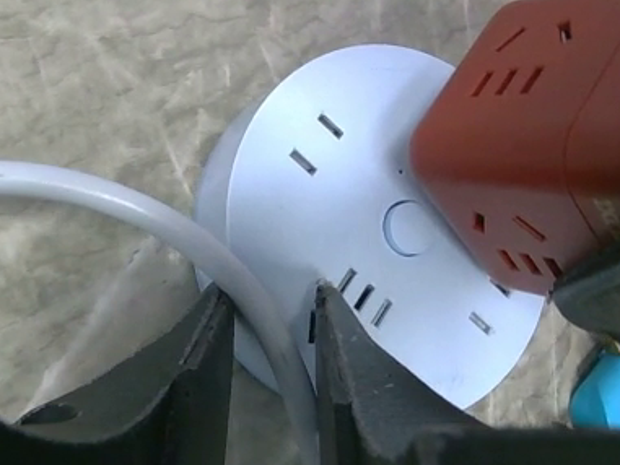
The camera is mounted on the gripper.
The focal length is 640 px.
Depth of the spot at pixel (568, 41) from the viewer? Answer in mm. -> Looks like 130 mm.
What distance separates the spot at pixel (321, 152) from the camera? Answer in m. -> 0.158 m or so.
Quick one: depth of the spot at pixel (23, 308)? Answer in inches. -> 6.0 in from the camera.
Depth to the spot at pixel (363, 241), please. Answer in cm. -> It's 16.0 cm away.
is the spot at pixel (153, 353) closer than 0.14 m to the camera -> Yes.
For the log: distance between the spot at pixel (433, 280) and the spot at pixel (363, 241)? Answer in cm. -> Around 2.3 cm.
